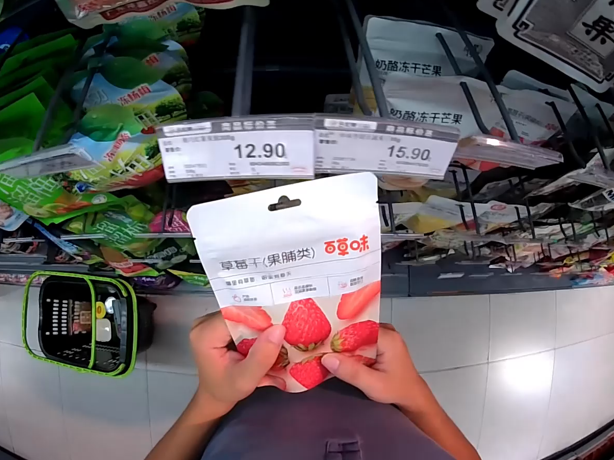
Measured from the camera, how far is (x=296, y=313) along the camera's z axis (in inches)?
9.81

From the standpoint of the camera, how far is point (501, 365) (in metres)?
1.437

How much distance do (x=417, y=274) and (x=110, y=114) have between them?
130.1 centimetres

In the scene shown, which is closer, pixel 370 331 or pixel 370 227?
pixel 370 227

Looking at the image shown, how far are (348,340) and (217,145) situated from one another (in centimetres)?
19.7

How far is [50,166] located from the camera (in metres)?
0.271

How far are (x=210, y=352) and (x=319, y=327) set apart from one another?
97 millimetres

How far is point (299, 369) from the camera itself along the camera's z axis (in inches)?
10.90

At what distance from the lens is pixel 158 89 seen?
320 millimetres

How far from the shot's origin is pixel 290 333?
10.12 inches

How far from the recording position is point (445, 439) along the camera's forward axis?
0.304 metres

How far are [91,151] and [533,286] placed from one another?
1769mm

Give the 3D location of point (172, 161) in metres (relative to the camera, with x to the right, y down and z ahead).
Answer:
(-0.089, -0.048, 0.199)

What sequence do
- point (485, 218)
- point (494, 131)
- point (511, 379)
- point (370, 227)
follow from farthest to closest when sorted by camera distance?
point (511, 379) → point (485, 218) → point (494, 131) → point (370, 227)

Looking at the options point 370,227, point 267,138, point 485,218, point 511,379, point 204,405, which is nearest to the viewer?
point 267,138

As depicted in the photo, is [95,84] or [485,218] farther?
[485,218]

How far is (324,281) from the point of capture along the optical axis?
0.796ft

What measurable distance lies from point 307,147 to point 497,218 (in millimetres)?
637

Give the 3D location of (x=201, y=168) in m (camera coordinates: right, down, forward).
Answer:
(-0.069, -0.042, 0.203)

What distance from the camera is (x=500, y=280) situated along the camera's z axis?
1248 millimetres

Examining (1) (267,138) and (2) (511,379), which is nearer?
(1) (267,138)

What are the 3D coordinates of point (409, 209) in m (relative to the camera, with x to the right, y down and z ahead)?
(0.196, -0.042, 0.595)

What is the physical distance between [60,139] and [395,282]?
135.9 cm
